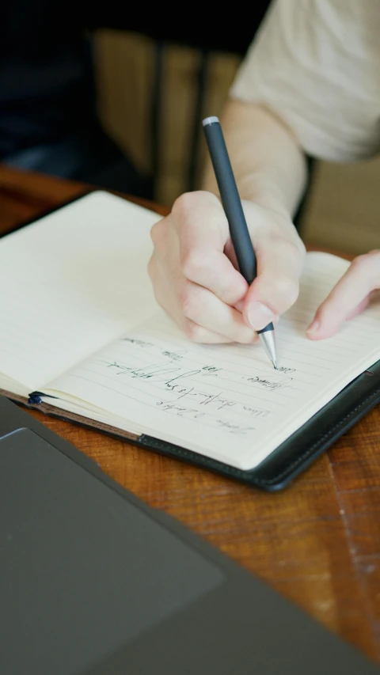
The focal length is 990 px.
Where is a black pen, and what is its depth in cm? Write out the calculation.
Location: (236, 217)
Endpoints: (207, 117), (274, 366)
Apparent size = sqrt((274 - 207)**2 + (366 - 117)**2) = 258 px
Actual size ~ 13.0 cm
Depth = focal length * actual size / apparent size = 990 * 13.0 / 258 = 49.9 cm
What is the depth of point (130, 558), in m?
0.40
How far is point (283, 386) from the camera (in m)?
0.47
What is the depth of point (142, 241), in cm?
61.3
